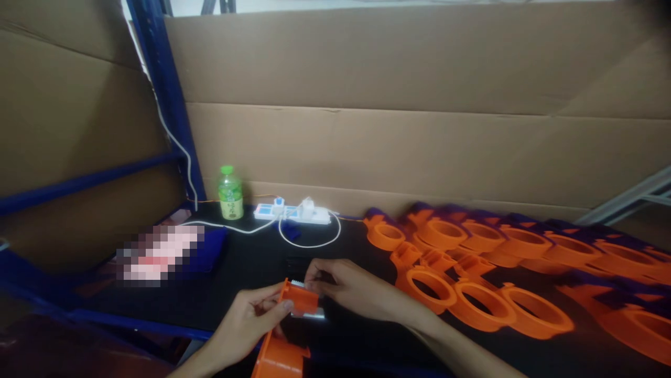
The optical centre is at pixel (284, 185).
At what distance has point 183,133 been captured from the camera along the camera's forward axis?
1.430ft

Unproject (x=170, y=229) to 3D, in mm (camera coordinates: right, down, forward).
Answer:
(-379, 197, 559)

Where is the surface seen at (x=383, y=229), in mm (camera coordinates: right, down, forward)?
(257, 153, 434)

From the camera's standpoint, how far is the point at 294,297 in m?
0.247

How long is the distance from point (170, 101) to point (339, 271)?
55.5cm

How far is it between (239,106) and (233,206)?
336 millimetres

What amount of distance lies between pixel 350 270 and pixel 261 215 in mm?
321

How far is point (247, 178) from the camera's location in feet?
1.685

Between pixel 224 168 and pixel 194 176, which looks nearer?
pixel 224 168

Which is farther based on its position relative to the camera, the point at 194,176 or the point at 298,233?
the point at 194,176

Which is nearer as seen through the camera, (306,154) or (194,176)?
(306,154)

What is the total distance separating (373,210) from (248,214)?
1.282 ft

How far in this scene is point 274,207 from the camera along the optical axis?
524mm

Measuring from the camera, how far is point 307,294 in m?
0.252

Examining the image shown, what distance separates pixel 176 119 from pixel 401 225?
0.740 m

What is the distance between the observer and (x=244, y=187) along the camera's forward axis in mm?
535

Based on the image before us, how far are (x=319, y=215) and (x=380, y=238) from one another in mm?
171

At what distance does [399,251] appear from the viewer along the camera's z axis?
408mm

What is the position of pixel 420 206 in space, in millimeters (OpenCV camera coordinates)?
(383, 79, 473)

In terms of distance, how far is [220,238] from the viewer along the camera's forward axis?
39.3 cm

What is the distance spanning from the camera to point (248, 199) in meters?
0.553
